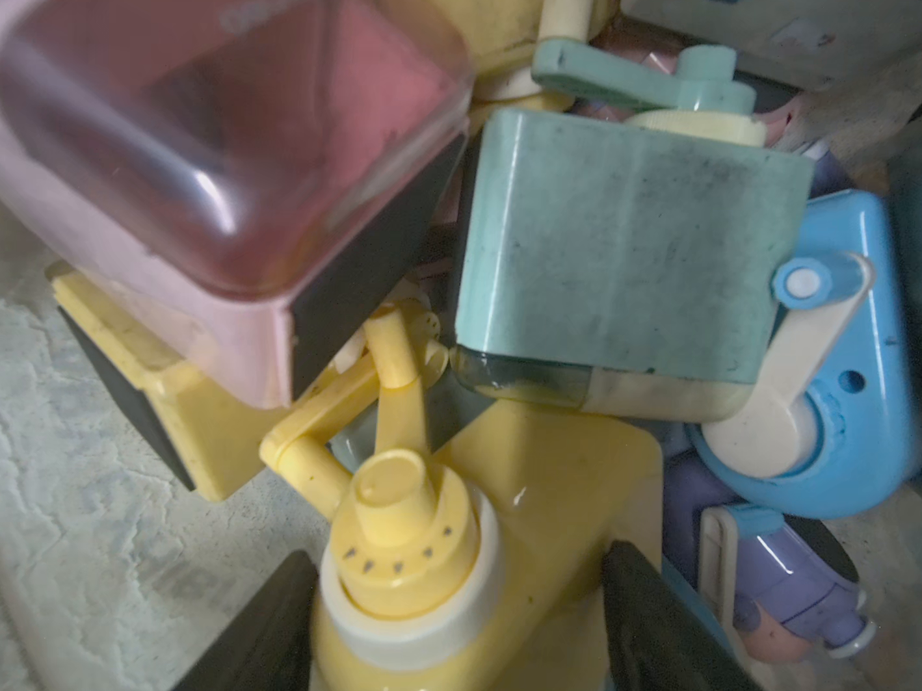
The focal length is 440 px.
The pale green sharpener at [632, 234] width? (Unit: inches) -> 3.3
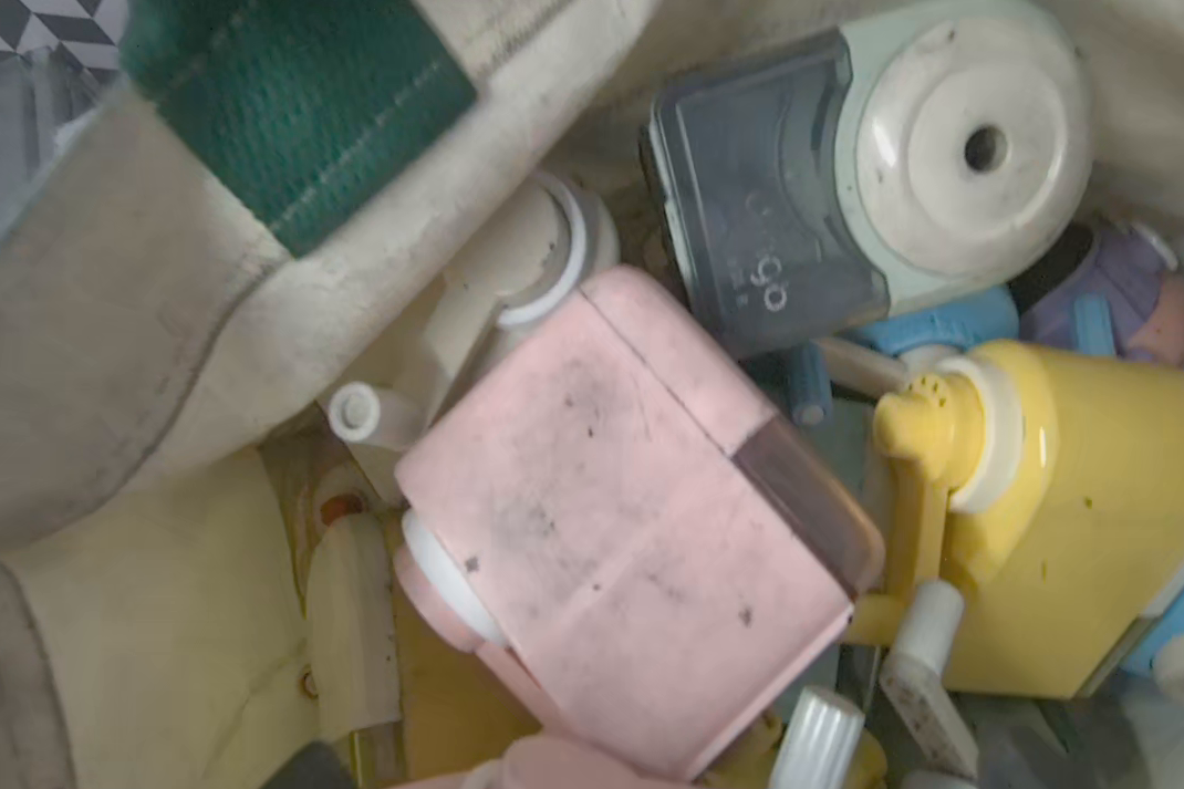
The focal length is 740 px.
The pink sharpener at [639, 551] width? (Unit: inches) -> 3.0
